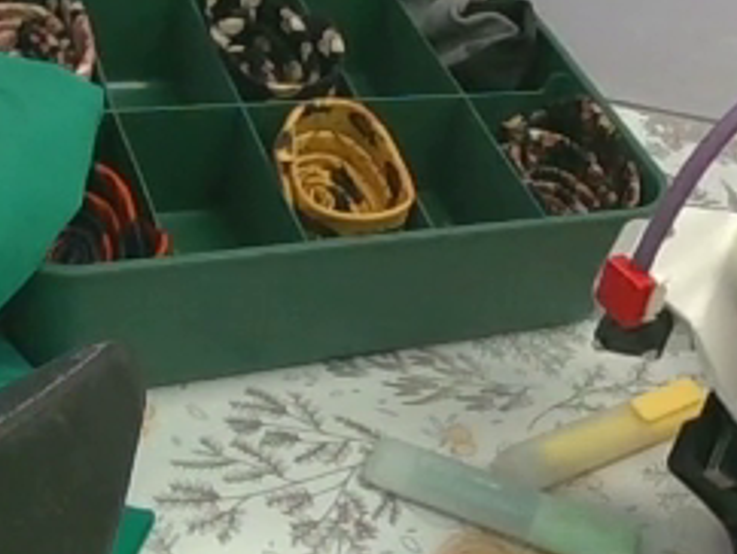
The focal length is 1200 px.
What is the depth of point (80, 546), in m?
0.13
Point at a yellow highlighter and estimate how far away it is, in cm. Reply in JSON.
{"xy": [631, 418], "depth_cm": 55.0}
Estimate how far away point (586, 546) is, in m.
0.49
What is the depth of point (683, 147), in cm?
76.8
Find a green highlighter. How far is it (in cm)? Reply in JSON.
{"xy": [598, 540], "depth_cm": 48.9}
